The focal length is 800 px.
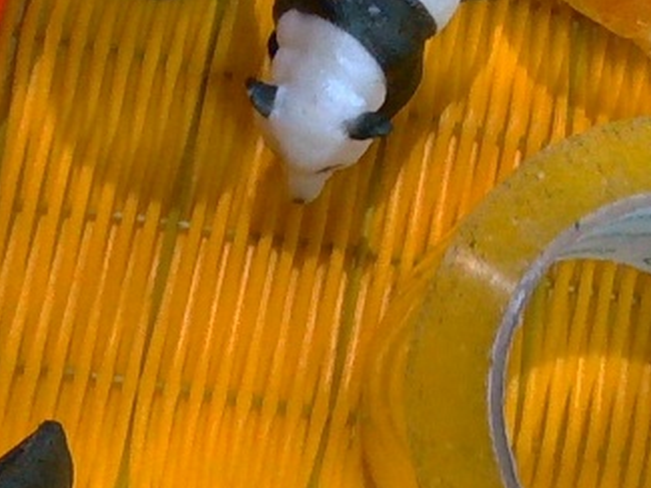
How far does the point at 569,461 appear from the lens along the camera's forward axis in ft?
0.606

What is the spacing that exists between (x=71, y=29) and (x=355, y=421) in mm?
114

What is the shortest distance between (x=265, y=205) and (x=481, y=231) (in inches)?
2.48

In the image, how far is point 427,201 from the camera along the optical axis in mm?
194

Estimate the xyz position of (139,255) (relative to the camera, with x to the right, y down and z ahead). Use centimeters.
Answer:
(-4.3, 0.3, 18.3)

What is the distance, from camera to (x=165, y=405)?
176 millimetres

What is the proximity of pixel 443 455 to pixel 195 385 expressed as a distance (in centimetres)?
6.7

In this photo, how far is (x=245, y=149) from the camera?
0.625 ft

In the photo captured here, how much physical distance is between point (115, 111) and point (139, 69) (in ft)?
0.040

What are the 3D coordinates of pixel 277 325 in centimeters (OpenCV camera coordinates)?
(-1.1, 1.9, 18.4)

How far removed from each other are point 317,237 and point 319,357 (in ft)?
0.092

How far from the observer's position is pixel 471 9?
20.5 cm

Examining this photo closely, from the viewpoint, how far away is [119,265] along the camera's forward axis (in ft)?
0.595

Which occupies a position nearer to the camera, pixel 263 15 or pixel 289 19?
pixel 289 19

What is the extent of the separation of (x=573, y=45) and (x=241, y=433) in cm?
12.7

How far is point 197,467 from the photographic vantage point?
17.7cm

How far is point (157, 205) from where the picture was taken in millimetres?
185

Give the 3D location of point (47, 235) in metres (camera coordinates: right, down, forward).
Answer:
(-0.063, -0.002, 0.181)

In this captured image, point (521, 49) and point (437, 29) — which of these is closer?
point (437, 29)

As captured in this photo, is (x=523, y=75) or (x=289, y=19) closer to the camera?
(x=289, y=19)

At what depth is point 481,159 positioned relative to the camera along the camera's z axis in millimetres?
197
